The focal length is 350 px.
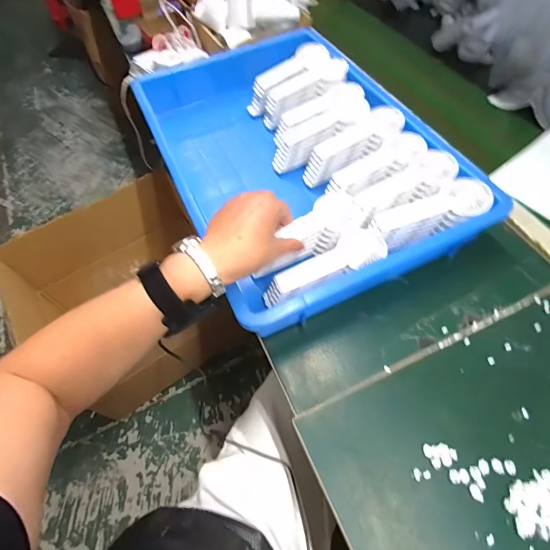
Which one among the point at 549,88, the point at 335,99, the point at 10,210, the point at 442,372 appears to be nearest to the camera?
the point at 442,372

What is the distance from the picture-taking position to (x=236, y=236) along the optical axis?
1.132 feet

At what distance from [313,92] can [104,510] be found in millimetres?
1200

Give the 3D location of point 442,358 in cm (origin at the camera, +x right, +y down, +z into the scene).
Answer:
(19.9, 9.9, 41.6)

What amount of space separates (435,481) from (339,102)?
546 millimetres

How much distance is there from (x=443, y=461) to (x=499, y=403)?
0.095 metres

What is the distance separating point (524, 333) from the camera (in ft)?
1.397

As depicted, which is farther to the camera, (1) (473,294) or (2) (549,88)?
(2) (549,88)

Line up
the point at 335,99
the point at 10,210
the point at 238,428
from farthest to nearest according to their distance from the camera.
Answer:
1. the point at 10,210
2. the point at 335,99
3. the point at 238,428

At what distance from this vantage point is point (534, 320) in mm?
434

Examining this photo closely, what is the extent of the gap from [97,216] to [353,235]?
3.255 feet

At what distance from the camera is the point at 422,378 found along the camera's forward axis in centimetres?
40.2

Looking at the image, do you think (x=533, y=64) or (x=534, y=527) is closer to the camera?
(x=534, y=527)

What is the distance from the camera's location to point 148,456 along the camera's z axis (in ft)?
3.509

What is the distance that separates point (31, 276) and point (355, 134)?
105.7 cm

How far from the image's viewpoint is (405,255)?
410 millimetres

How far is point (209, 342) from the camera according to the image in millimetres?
1181

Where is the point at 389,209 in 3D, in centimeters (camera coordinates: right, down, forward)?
(15.2, -8.7, 46.7)

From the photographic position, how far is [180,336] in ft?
3.271

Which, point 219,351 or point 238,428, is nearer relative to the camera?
point 238,428

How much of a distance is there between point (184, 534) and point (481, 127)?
0.830 m

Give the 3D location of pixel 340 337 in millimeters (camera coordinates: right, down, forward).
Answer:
(83, 79, 445)

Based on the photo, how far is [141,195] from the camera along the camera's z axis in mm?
1119
